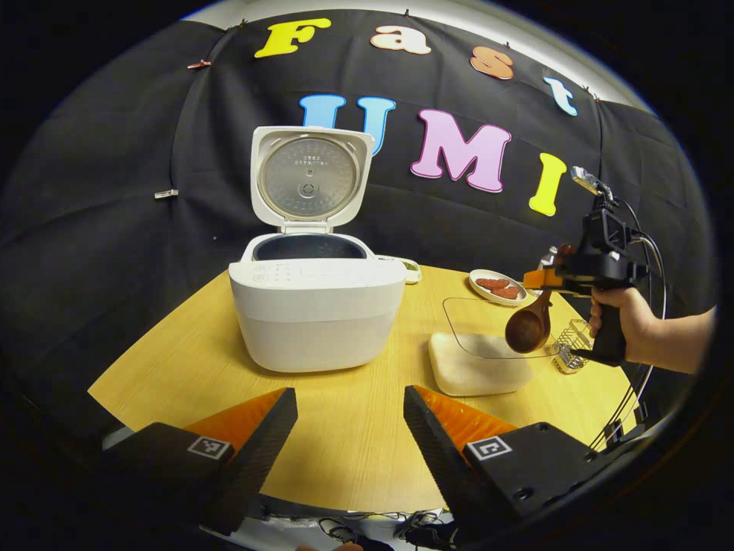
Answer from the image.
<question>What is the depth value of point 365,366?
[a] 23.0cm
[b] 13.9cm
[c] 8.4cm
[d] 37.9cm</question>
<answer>[d] 37.9cm</answer>
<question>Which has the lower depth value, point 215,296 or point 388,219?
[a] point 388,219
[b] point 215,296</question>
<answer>[b] point 215,296</answer>
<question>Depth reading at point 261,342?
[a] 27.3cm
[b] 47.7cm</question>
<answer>[a] 27.3cm</answer>
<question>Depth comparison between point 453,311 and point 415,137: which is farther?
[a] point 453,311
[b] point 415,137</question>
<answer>[b] point 415,137</answer>
